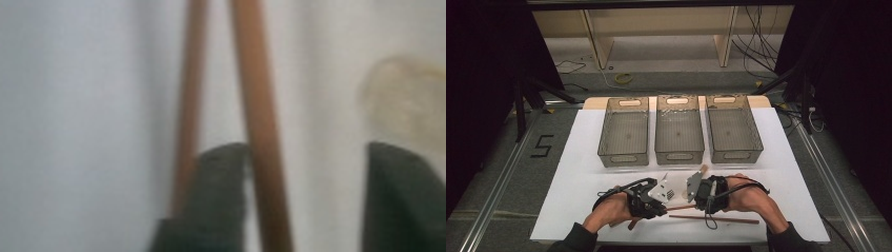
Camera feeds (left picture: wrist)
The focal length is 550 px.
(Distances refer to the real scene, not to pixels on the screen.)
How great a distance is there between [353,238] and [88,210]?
82mm

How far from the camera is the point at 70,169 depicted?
16.3cm

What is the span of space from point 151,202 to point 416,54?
0.096m

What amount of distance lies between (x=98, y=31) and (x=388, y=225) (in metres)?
0.109

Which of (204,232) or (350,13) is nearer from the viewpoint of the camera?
(204,232)

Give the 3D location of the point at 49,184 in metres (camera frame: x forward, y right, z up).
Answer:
(0.162, -0.050, -0.017)

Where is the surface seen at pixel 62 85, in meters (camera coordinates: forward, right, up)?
(0.163, -0.046, 0.012)

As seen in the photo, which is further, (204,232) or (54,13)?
(54,13)

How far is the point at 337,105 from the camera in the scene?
0.173 metres

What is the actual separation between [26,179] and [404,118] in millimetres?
117

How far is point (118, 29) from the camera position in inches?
6.53

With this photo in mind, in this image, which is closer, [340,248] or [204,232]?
[204,232]

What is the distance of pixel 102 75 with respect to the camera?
0.165 m

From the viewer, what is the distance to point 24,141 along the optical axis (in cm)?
16.1

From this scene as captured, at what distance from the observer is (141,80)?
0.166m

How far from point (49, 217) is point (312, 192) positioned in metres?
0.079

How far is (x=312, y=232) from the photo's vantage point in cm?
17.0

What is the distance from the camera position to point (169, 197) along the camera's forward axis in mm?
166

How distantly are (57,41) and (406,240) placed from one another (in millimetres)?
120

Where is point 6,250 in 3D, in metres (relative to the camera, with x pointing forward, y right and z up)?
(0.160, -0.062, -0.036)

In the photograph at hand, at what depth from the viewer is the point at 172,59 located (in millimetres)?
167
